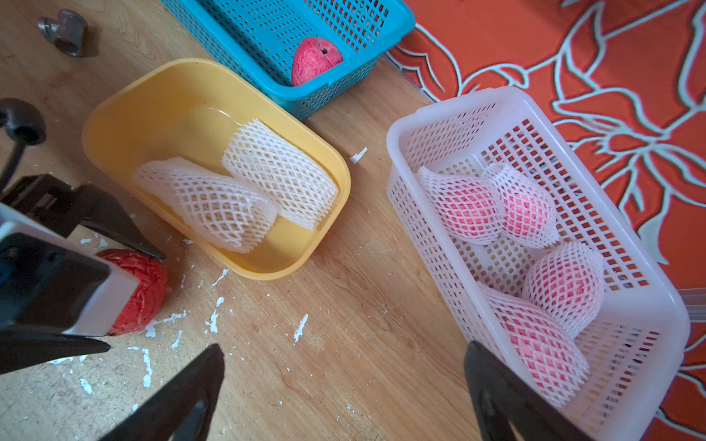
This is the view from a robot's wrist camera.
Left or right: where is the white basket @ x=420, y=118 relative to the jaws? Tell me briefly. Right!
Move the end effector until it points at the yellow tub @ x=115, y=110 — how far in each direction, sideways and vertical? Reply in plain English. Needs 23.3 centimetres to the left and 6.5 centimetres up to point at the yellow tub @ x=115, y=110.
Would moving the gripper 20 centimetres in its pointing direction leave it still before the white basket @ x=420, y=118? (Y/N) Y
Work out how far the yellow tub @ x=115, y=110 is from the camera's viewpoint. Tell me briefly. Looks like 24.7 centimetres.
